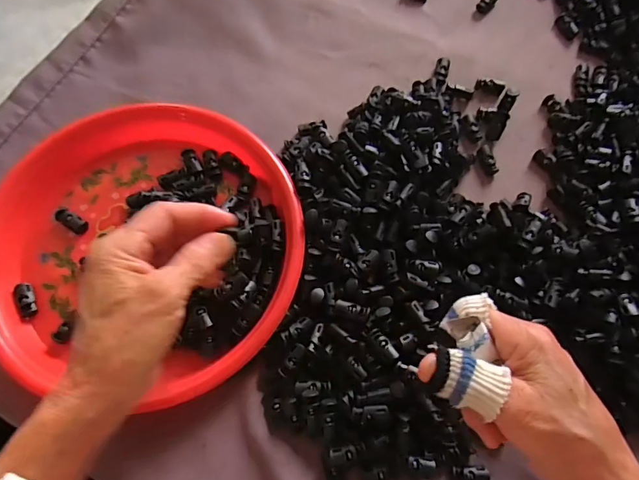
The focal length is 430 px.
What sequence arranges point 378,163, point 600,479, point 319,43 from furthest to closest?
point 319,43, point 378,163, point 600,479

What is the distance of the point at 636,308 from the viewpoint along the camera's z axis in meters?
0.314

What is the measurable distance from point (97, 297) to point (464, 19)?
455 mm

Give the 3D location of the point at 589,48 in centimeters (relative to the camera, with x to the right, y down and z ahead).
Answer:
(28.4, -20.0, 45.4)

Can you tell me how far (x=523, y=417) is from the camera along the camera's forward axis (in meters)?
0.213

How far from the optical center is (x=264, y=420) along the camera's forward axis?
1.085 ft

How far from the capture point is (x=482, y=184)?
1.335 ft

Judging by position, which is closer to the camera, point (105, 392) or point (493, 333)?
point (105, 392)

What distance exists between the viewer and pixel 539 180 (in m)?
0.403

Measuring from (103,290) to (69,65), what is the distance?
1.069 ft

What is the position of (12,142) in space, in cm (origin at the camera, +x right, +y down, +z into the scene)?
(-28.7, -9.1, 41.5)

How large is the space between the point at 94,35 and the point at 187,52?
96mm

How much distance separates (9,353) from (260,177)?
0.776ft

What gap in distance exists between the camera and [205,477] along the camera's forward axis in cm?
32.3

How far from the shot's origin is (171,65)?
0.446m

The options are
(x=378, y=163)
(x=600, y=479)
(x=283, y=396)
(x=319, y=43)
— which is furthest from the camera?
(x=319, y=43)

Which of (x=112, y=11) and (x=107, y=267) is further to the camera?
(x=112, y=11)

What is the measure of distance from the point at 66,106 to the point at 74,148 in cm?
7.3

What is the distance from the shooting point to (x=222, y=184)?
1.317 ft

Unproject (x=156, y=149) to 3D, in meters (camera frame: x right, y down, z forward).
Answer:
(-0.152, -0.084, 0.412)

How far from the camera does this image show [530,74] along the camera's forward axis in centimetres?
44.3

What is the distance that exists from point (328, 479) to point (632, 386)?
23.4 centimetres

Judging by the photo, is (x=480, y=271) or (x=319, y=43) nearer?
(x=480, y=271)
